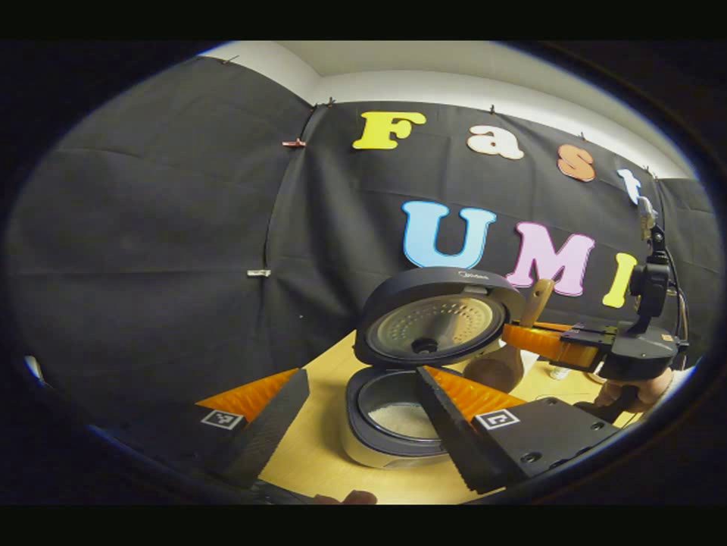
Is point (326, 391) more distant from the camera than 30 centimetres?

yes

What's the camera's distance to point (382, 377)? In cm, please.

Point (382, 377) sits about 34.8 centimetres away.

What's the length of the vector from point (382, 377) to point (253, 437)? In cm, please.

Best guess: 32.1 centimetres.

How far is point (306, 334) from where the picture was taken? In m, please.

1.042 metres from the camera.

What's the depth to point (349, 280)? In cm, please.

91.7 centimetres.

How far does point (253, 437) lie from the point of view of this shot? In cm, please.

It's 5.9 centimetres away.

